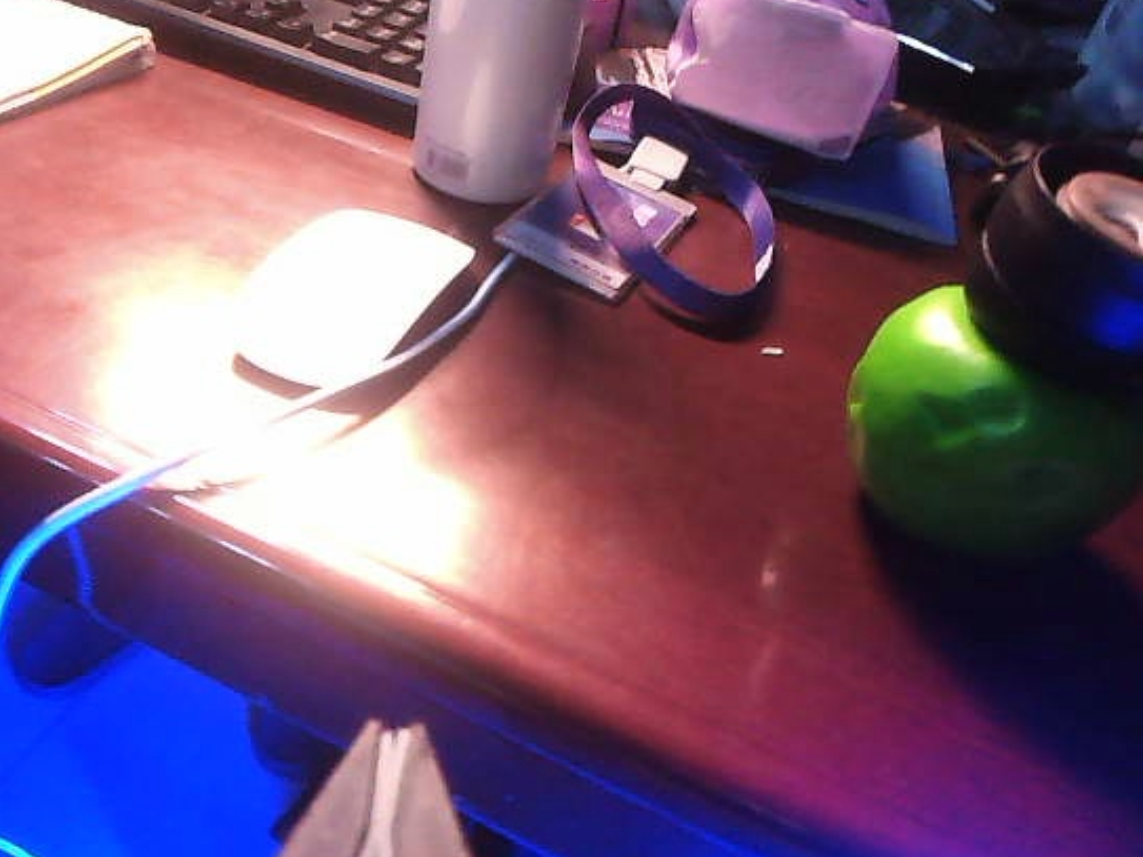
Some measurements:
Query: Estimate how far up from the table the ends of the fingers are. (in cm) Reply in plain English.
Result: The drop is 11.4 cm.
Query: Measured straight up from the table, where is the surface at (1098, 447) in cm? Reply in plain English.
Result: Its height is 6.0 cm.
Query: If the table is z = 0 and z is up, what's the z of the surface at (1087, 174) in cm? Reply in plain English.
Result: Its height is 11.3 cm.
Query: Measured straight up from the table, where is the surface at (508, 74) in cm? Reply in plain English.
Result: It's 5.9 cm up.
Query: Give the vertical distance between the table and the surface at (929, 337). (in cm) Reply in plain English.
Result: It's 6.4 cm up.
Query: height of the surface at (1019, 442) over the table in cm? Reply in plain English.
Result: Its height is 5.6 cm.
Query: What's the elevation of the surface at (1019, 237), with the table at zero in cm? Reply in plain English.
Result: It's 10.2 cm up.
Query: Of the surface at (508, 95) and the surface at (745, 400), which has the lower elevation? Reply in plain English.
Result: The surface at (745, 400) is lower.
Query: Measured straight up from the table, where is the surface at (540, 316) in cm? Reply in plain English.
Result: It's 0.0 cm up.
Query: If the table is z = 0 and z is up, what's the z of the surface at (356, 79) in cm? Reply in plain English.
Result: Its height is 1.6 cm.
